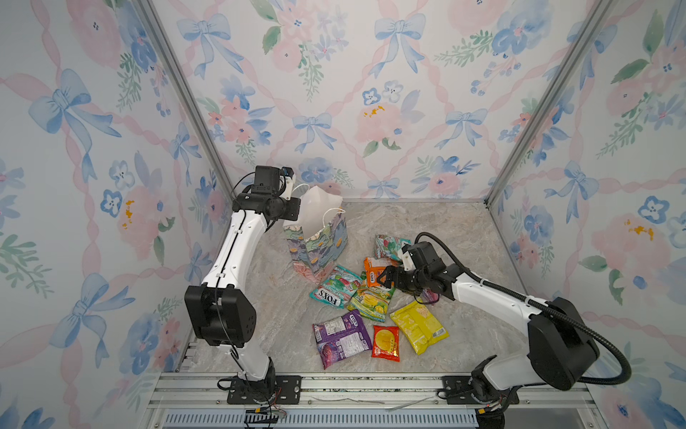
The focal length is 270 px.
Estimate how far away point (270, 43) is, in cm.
79.1
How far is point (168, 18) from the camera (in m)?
0.736
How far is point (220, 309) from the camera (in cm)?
49.3
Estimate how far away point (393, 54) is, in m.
0.823
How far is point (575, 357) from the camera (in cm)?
44.3
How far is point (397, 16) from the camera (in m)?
0.748
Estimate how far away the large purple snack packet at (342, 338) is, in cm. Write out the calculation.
Edges: (318, 346), (367, 329)
Physical size ≈ 16.3 cm
Size in pixels = √((367 − 318)² + (346 − 329)²) = 52 px
Distance from the camera = focal length × physical size ÷ size in pixels = 270 × 16.3 ÷ 52 = 84.6 cm
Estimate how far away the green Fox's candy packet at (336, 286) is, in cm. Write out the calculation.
Edges: (325, 303), (348, 270)
Physical size ≈ 14.0 cm
Size in pixels = √((348 − 325)² + (303 − 270)²) = 40 px
Distance from the camera = focal length × physical size ÷ size in pixels = 270 × 14.0 ÷ 40 = 94.5 cm
